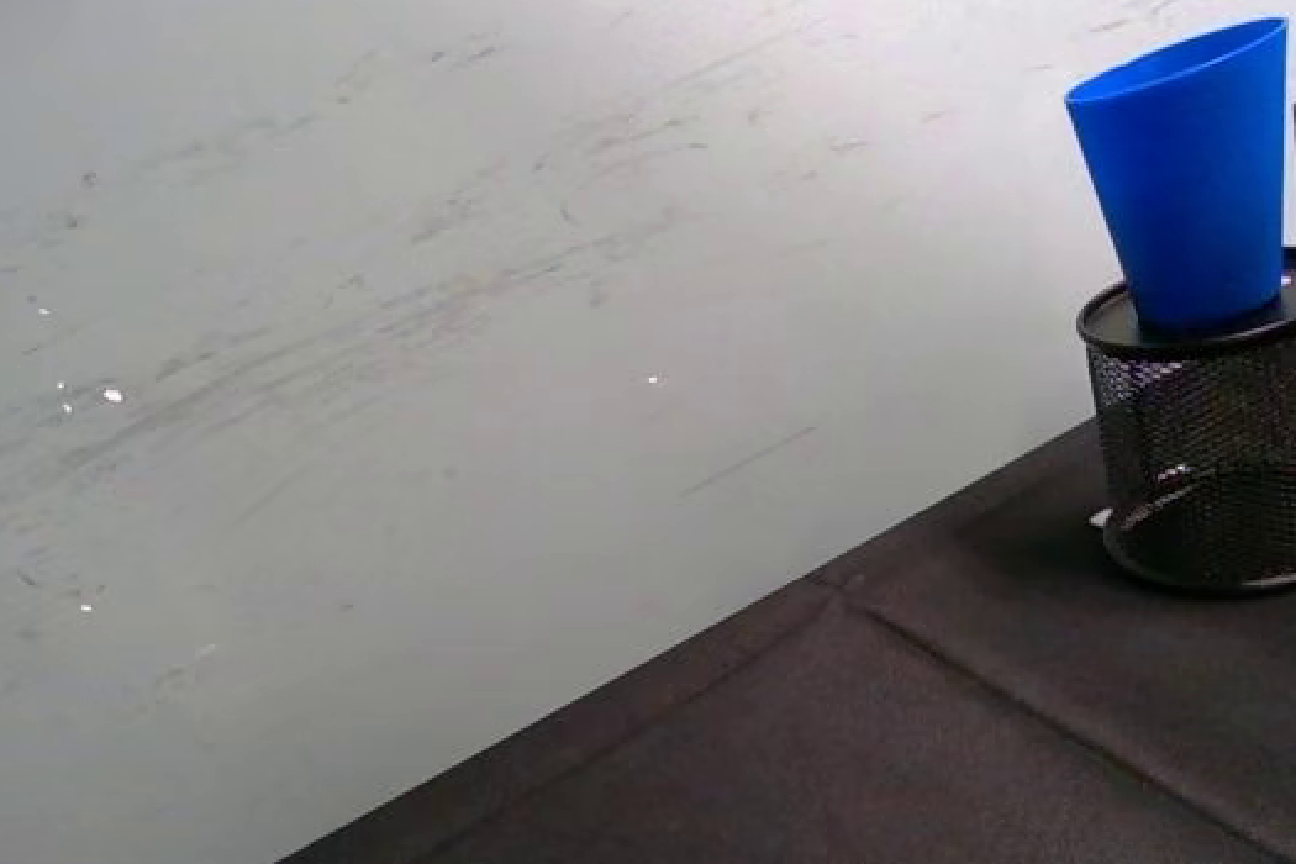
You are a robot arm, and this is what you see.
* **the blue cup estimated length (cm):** 9.6
